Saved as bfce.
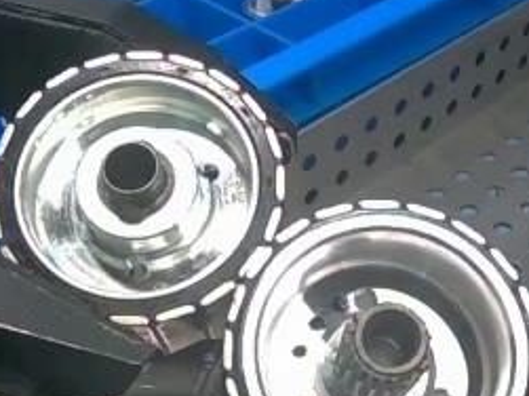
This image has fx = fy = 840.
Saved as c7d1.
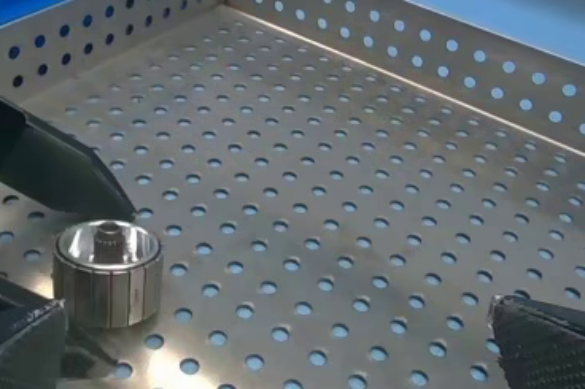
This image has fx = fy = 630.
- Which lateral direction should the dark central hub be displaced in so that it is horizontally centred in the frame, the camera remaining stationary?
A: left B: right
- B
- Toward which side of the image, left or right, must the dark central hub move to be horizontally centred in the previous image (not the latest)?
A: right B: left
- A
